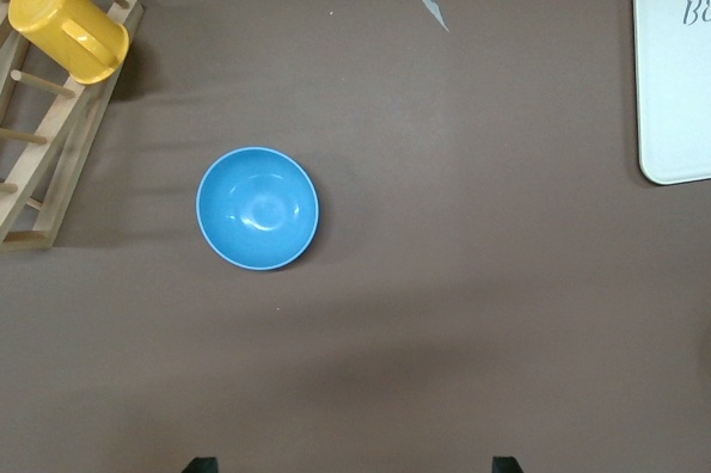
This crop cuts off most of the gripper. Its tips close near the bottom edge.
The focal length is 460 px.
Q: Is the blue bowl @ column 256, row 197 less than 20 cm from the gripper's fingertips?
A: No
